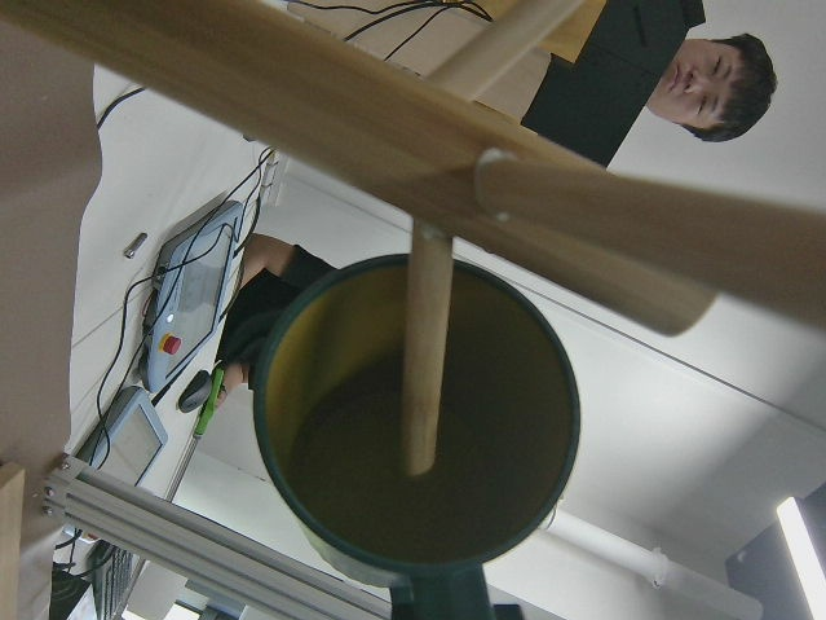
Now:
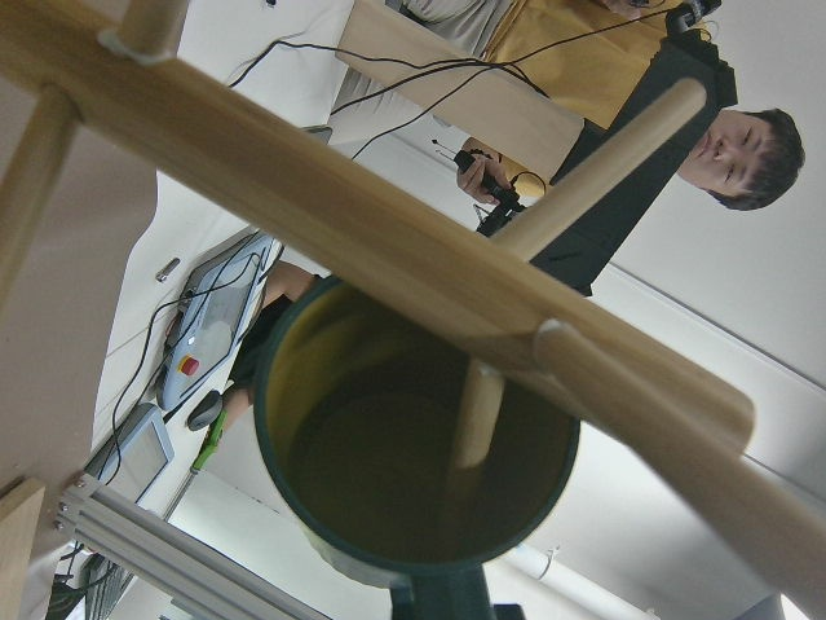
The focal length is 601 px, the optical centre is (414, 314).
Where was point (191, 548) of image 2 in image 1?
[185, 519]
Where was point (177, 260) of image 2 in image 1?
[144, 235]
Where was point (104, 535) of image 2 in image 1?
[97, 516]
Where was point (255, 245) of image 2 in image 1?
[225, 215]
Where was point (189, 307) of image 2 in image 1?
[163, 283]
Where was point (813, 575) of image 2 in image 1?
moved
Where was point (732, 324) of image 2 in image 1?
hidden
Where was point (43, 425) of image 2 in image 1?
[13, 406]
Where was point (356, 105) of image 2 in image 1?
hidden
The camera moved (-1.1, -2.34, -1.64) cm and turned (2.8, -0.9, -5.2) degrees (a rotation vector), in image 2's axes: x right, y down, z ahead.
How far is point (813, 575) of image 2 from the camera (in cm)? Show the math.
Same point in image 1: it moved, so can't triangulate
Depth ≈ 8.6 cm
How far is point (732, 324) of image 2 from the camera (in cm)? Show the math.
Same point in image 1: hidden, so can't triangulate
Depth ≈ 232.7 cm
